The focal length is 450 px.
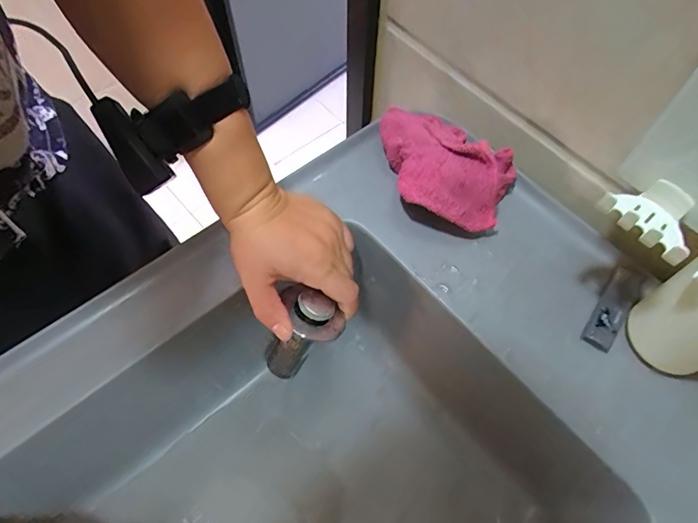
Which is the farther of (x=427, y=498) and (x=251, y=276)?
(x=427, y=498)

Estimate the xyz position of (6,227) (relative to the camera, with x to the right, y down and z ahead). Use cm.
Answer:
(-21.6, -2.2, 29.9)

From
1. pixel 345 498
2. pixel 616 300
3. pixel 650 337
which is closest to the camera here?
pixel 650 337

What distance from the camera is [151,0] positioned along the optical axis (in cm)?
28.6

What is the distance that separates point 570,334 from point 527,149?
184 mm

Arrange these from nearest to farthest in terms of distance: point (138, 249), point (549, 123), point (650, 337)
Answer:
point (650, 337) < point (549, 123) < point (138, 249)

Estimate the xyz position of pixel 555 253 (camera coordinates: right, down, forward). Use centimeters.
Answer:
(18.1, -0.7, 38.9)

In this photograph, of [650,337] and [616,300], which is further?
[616,300]

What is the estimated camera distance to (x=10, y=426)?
37.2 centimetres

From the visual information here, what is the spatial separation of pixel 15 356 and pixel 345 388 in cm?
28.7

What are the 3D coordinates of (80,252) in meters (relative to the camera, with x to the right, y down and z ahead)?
(-0.261, -0.008, 0.456)

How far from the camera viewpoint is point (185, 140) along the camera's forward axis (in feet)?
1.089

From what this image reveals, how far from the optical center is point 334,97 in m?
1.566

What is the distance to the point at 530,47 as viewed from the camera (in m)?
0.353

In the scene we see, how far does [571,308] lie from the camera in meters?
0.364

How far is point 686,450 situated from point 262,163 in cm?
38.1

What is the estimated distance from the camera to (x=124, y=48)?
0.995ft

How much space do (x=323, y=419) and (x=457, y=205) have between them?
25.0cm

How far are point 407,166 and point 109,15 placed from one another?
0.234 metres

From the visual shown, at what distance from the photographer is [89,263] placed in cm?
47.0

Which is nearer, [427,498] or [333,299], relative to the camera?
[333,299]

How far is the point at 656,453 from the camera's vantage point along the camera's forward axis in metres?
0.310
